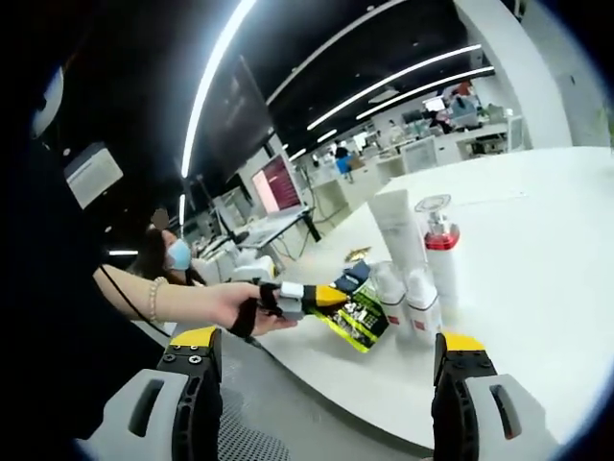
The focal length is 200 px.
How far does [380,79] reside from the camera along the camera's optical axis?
3575 mm

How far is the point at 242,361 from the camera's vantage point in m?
0.293

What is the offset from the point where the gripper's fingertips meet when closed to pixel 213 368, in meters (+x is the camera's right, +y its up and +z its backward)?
(-0.062, -0.006, 0.055)

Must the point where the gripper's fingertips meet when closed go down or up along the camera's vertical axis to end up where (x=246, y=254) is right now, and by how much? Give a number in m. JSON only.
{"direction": "up", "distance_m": 0.032}

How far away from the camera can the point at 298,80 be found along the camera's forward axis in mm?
2801

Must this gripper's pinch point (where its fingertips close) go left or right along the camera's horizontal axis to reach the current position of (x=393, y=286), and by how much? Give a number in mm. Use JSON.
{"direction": "right", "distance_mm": 67}

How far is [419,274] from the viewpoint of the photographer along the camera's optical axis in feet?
0.573

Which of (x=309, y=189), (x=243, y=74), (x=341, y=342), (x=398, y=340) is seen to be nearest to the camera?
(x=398, y=340)

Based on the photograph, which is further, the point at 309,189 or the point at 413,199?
the point at 309,189

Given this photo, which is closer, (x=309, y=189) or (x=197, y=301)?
(x=197, y=301)

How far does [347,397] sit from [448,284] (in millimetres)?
184

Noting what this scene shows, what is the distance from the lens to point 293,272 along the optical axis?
64.5cm

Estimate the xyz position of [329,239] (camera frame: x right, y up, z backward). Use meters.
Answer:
(0.036, 0.002, -0.752)

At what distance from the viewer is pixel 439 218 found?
180mm

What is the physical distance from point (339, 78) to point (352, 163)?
2.112 m

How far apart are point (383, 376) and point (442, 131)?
13.695ft

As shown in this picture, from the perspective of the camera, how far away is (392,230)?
8.89 inches

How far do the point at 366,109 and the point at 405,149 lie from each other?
447.1 cm

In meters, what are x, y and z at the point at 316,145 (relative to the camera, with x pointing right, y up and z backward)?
(-0.107, 2.695, -5.326)

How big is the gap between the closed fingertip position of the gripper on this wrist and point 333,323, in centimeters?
12.2

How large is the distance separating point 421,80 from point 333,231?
5904mm

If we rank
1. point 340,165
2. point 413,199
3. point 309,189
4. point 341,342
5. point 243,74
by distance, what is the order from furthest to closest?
point 309,189 → point 340,165 → point 413,199 → point 243,74 → point 341,342

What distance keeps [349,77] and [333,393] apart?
474.7 centimetres

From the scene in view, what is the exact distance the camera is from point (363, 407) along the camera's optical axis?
0.173 metres

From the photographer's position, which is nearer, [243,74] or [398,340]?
[398,340]

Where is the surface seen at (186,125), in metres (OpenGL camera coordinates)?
(-2.131, 1.837, -2.325)

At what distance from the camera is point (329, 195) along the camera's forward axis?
12.941ft
